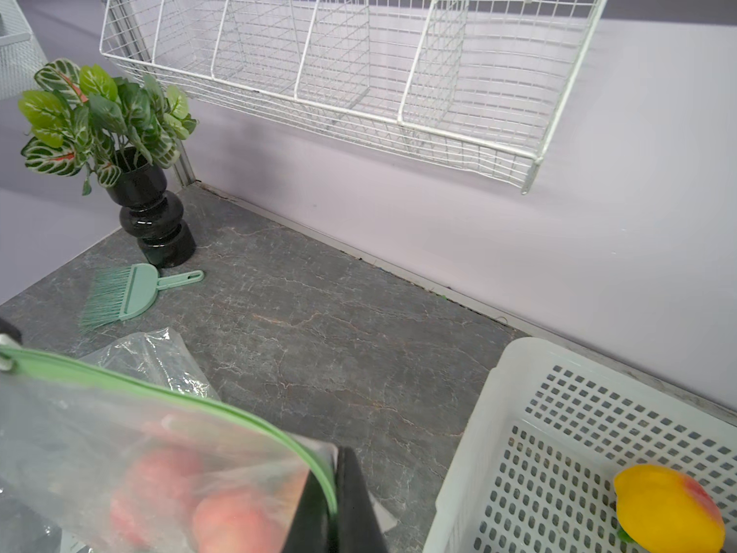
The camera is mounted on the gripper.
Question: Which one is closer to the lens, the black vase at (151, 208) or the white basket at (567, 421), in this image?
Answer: Depth-wise, of the black vase at (151, 208) and the white basket at (567, 421), the nearer is the white basket.

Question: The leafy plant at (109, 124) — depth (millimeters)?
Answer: From the lens, the leafy plant at (109, 124) is about 435 mm away.

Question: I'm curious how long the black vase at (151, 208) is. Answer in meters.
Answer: The overall length of the black vase at (151, 208) works out to 0.173 m.

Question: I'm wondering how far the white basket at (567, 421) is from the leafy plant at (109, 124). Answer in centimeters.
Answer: A string stretched from the leafy plant at (109, 124) to the white basket at (567, 421) would measure 65.7 cm.

